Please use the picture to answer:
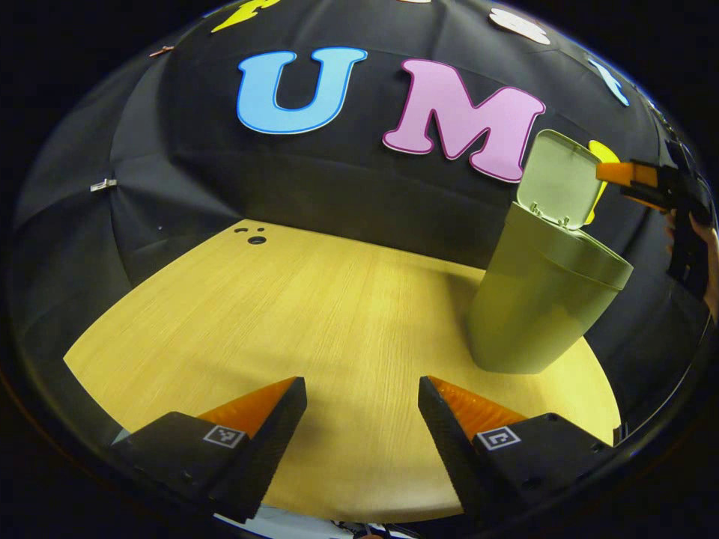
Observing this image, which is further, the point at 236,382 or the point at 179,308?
the point at 179,308

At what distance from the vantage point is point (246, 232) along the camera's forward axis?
0.709m

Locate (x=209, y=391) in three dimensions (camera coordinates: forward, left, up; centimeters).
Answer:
(24.6, 21.1, -19.1)

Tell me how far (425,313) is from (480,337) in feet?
0.471

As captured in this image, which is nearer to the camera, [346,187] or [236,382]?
[236,382]

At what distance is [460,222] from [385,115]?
371mm

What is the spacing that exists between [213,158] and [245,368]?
26.64 inches

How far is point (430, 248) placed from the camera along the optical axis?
2.234ft

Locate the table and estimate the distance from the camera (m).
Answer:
[301, 314], 0.436 m

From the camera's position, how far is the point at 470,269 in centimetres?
71.5

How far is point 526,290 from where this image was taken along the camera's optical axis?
0.284 m

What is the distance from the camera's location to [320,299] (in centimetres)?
48.4

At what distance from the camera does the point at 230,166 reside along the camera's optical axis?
1.927ft

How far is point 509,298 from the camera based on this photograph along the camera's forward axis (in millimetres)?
324

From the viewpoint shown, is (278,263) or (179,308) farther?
(278,263)

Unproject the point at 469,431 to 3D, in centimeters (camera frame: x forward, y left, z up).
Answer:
(7.4, -4.9, -8.0)

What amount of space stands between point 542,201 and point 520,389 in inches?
16.17

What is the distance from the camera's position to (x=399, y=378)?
1.111 feet
